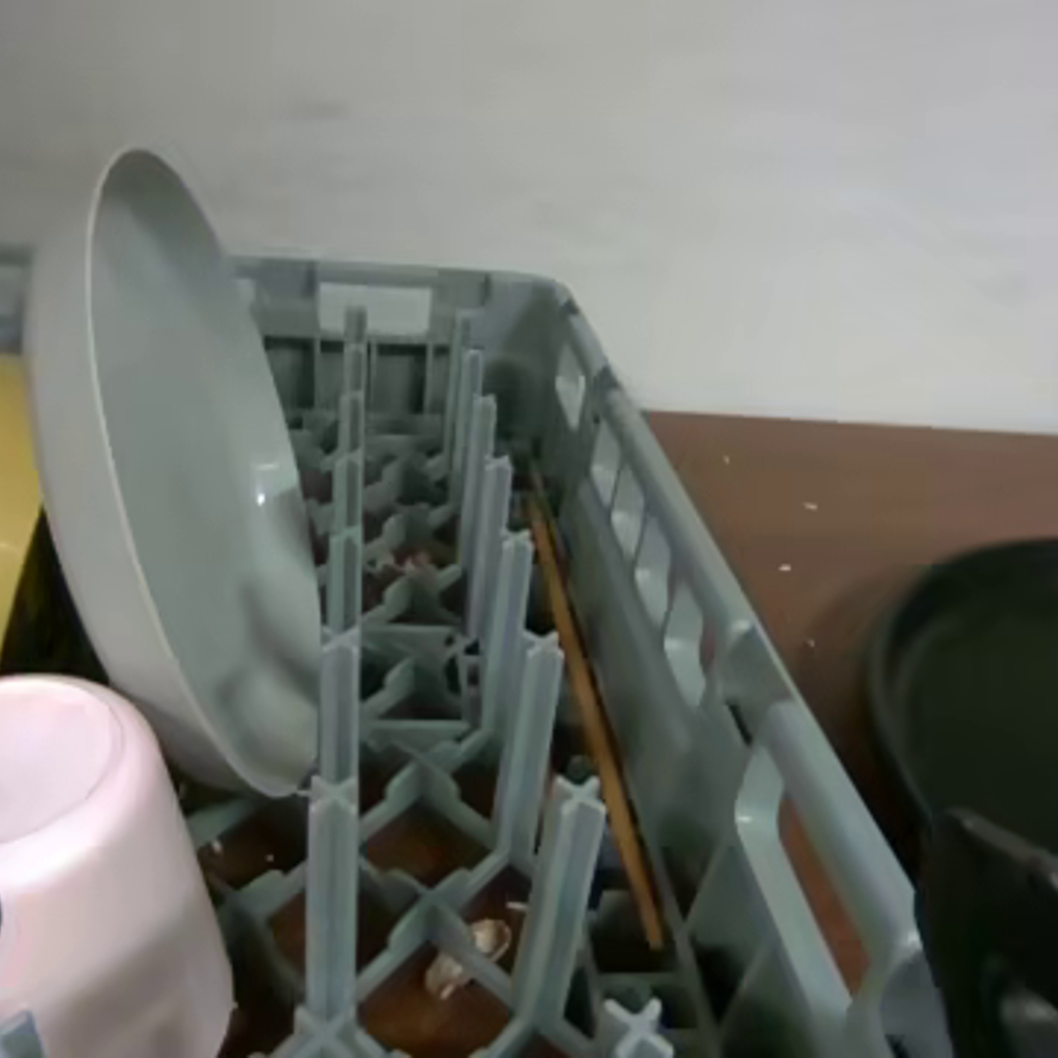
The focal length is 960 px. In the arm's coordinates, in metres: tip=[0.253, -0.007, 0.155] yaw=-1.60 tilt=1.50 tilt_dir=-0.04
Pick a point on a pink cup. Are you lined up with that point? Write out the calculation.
Pink cup: pixel (36, 856)
Where the gripper would land, going straight down: below the picture
Error right in the picture ≈ -0.073 m
Error up in the picture ≈ 0.057 m
Picture right, in the arm's axes = (cos(yaw), sin(yaw)) = (cos(-1.60), sin(-1.60)) = (-0.029, -1.000)
Picture up, in the arm's axes = (-sin(yaw), cos(yaw)) = (1.000, -0.029)
Move = error right × picture right + error up × picture up = -0.073 × (-0.029, -1.000) + 0.057 × (1.000, -0.029) = (0.059, 0.071) m
Goal = tip + move = (0.253, -0.007) + (0.059, 0.071) = (0.312, 0.064) m
Distance to move = √(0.059² + 0.071²) = 0.092 m
Lined up (within 0.02 m)? 0.092 ≥ 0.02, so no
